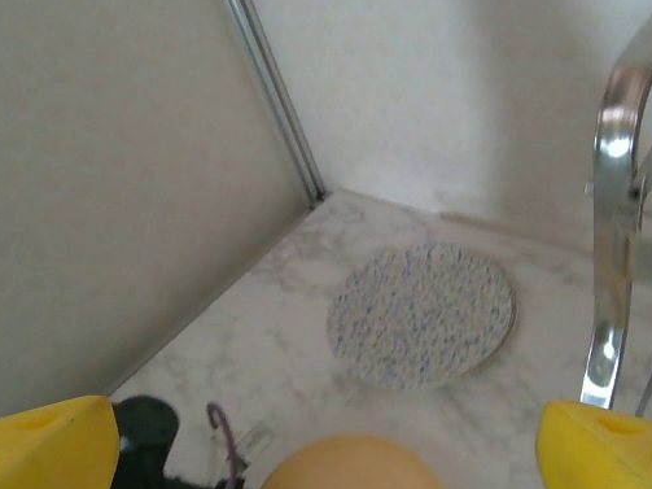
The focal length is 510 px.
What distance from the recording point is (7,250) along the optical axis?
701 mm

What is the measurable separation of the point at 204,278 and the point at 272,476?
45.3 centimetres

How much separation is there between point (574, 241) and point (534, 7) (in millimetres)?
327

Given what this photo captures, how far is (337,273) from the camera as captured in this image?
83.7cm

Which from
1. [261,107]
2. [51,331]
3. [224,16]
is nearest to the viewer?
[51,331]

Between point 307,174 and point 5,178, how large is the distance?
1.767ft

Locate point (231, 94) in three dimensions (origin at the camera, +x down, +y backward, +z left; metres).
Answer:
(-0.267, -0.896, 0.168)

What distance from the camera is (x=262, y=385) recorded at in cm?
71.0

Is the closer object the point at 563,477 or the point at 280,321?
the point at 563,477

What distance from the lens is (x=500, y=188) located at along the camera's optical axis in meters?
0.728

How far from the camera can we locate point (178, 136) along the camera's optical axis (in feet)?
2.764

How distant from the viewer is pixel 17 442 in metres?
0.073

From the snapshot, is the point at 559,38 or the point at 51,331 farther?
the point at 51,331

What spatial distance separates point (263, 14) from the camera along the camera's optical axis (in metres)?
0.835

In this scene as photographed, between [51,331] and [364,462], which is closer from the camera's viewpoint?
[364,462]

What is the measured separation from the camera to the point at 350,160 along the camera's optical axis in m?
0.942

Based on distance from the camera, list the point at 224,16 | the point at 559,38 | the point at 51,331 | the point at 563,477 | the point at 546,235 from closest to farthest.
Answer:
the point at 563,477, the point at 559,38, the point at 546,235, the point at 51,331, the point at 224,16

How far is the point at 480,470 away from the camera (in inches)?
21.05

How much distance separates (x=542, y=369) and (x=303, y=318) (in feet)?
1.129

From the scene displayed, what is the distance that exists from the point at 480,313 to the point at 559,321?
0.095m

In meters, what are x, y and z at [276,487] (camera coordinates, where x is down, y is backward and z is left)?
(0.267, -0.570, 0.054)

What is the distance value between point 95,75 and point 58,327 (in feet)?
1.257

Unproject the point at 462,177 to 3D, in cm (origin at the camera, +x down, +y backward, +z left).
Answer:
(-10.2, -76.6, -20.5)
